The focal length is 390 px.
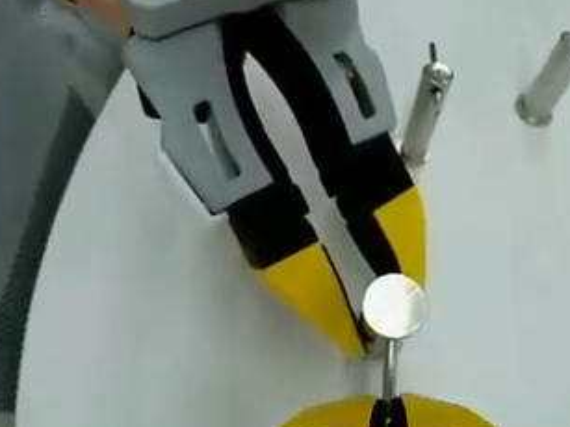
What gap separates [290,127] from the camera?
0.717 ft

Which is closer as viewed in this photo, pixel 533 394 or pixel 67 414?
pixel 533 394

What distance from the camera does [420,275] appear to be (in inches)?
5.18

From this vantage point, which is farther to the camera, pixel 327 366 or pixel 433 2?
pixel 433 2

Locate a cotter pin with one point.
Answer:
(388, 366)

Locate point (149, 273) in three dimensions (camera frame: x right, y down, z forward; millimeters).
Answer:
(-70, 29, 191)

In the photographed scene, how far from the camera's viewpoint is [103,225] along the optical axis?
0.676ft

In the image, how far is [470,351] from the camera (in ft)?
0.510

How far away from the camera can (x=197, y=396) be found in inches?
6.41

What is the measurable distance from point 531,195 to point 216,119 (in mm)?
169

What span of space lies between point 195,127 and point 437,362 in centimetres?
13.7

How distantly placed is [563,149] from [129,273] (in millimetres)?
259

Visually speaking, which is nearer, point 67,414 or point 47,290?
point 67,414

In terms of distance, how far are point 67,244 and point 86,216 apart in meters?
0.020

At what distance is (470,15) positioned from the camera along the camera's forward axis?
0.253 metres

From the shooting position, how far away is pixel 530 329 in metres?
0.155

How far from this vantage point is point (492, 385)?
14.7 centimetres

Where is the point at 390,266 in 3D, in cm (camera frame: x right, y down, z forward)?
(3.7, 1.9, 13.3)
